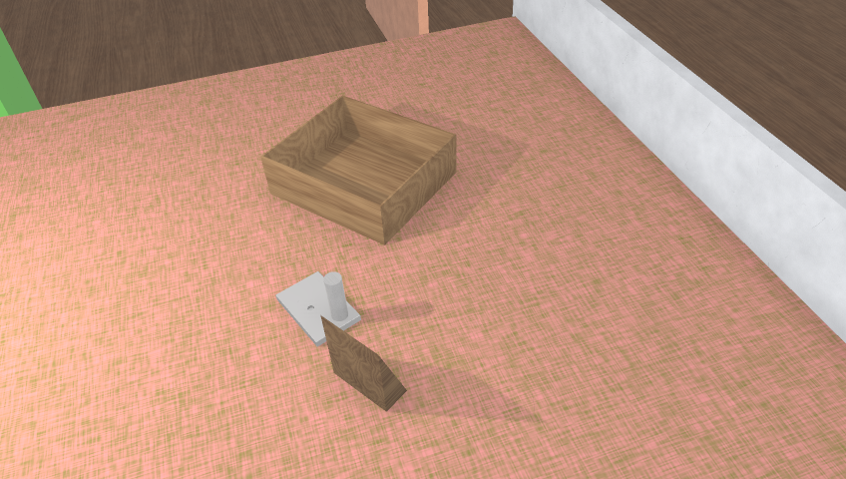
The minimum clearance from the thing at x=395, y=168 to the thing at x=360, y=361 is 6.5 in.
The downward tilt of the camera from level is 44°.
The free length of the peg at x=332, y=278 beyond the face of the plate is 2.3 in.
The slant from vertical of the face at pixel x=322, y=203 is 0°.
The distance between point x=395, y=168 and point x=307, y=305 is 10.7 in.
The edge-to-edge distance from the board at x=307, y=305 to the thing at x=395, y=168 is 3.3 in.
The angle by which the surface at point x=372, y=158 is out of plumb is 90°.
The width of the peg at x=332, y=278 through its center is 0.8 in.
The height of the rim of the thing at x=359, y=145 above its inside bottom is 2.4 in.
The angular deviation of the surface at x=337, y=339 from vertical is 0°.
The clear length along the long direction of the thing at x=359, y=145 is 7.4 in.
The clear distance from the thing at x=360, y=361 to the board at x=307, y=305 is 1.3 in.
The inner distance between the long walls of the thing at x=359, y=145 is 6.5 in.
